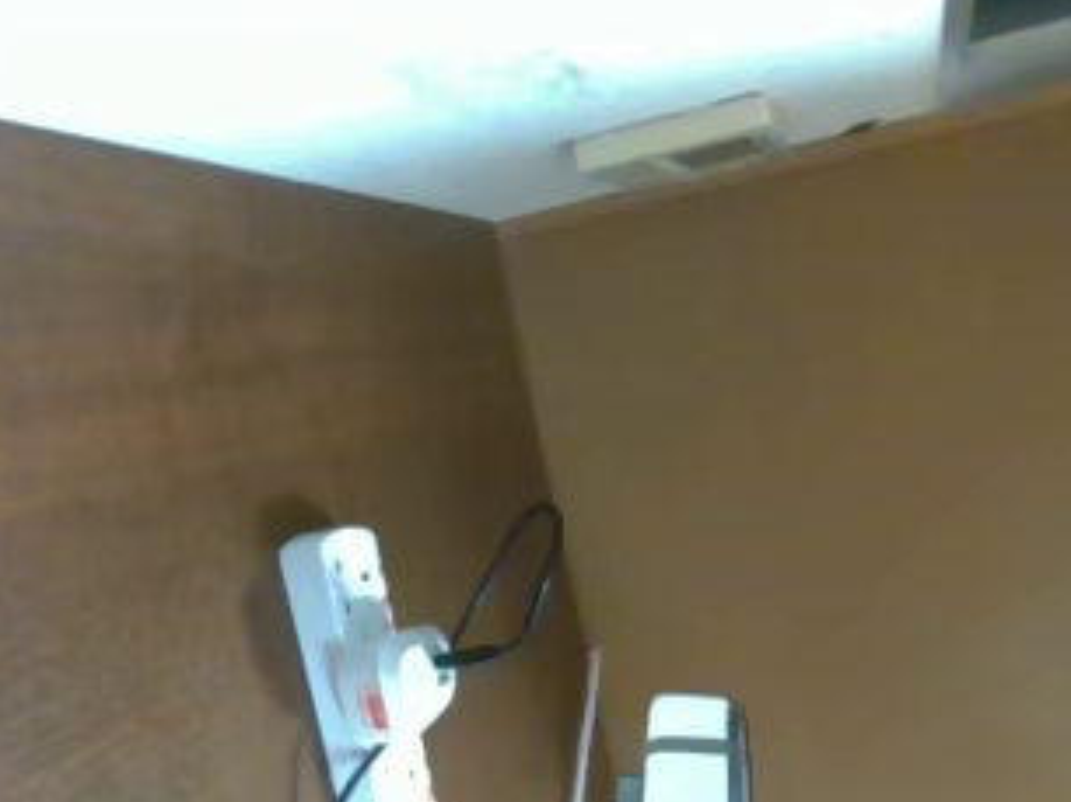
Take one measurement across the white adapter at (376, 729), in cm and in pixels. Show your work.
Actual size ~ 6.0 cm
Edges: (323, 742), (436, 716)
Size in pixels = sqrt((436 - 323)**2 + (742 - 716)**2) = 116 px
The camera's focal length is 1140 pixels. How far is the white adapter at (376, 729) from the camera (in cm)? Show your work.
Depth = focal length * actual size / size in pixels = 1140 * 6.0 / 116 = 59.0 cm
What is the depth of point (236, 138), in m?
0.536
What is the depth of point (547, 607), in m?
0.909
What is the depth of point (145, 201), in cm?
51.3
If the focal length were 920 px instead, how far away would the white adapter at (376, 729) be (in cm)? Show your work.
Depth = focal length * actual size / size in pixels = 920 * 6.0 / 116 = 47.6 cm
